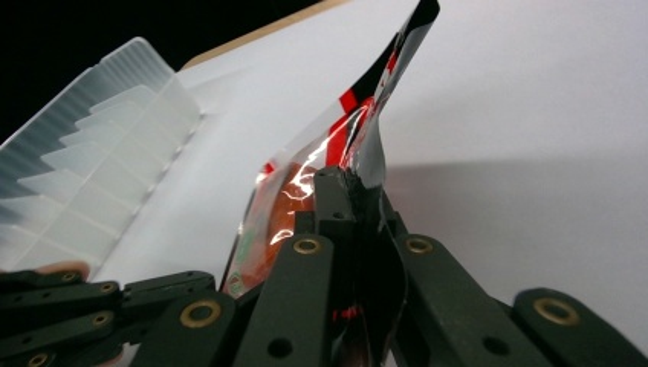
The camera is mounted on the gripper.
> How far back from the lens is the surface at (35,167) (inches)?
The surface at (35,167) sits about 13.1 inches away.
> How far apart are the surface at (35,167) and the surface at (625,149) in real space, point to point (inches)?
Straight line: 17.8 inches.
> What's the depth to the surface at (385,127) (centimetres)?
Roughly 19.3 centimetres.
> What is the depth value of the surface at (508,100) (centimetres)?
That's 15.9 centimetres.
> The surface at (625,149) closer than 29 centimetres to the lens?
yep
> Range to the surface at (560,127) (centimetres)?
Close to 13.5 centimetres.
